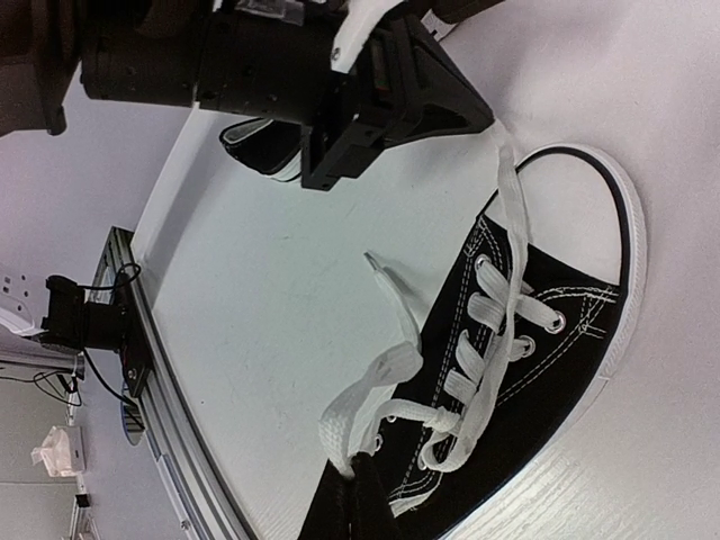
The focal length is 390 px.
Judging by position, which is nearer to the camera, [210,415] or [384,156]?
[384,156]

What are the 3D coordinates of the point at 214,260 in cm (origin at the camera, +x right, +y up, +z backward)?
(-13.9, 1.0, -37.5)

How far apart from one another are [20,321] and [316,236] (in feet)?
1.19

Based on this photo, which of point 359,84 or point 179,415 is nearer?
point 359,84

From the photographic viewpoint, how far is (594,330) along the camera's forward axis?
0.13m

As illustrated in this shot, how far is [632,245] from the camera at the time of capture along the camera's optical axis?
0.418 ft

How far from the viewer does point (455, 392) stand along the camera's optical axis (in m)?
0.14

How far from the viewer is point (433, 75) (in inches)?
5.80

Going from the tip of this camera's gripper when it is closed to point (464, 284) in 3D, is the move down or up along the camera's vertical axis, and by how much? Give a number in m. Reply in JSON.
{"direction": "up", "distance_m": 0.045}

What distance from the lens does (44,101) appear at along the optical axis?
0.339ft

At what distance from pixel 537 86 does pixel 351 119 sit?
0.450ft

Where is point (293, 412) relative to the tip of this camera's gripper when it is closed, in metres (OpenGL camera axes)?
(-0.045, -0.052, -0.174)

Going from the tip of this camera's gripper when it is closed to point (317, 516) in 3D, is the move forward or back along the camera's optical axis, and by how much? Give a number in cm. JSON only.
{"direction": "back", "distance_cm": 2.9}

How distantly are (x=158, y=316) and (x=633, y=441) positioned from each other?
0.49m

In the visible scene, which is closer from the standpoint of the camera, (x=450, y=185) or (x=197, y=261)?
(x=450, y=185)

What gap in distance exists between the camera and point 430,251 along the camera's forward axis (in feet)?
0.73

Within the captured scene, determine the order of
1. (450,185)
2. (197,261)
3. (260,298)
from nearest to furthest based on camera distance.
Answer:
(450,185)
(260,298)
(197,261)

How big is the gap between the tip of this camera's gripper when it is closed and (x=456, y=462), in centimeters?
5.4

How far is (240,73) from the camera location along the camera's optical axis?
0.13 metres

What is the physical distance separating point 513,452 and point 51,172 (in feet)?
2.13

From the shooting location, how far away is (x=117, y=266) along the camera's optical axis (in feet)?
1.76

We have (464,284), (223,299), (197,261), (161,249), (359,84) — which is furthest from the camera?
(161,249)

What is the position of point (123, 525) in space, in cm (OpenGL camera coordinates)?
(-35.9, -40.1, -44.4)

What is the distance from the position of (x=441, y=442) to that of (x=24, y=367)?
0.79 meters

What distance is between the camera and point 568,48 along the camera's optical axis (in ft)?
0.60

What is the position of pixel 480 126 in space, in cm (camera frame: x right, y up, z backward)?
(7.1, 8.0, -19.7)

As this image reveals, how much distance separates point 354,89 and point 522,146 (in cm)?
11.3
